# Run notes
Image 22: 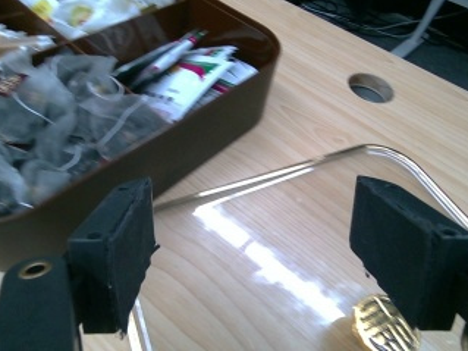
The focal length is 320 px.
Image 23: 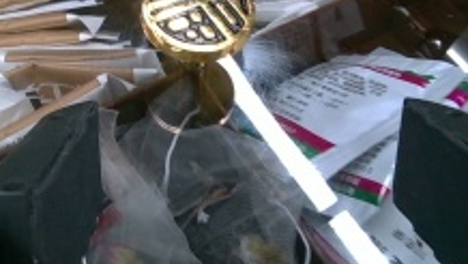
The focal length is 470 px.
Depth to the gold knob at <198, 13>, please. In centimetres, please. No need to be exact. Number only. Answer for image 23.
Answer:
13
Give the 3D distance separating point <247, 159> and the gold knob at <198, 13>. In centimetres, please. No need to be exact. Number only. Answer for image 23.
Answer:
5
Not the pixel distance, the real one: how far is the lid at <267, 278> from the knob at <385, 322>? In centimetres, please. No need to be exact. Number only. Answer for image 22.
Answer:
7
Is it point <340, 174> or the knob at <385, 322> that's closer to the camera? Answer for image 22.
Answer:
knob at <385, 322>
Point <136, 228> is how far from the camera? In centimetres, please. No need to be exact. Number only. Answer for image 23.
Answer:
13
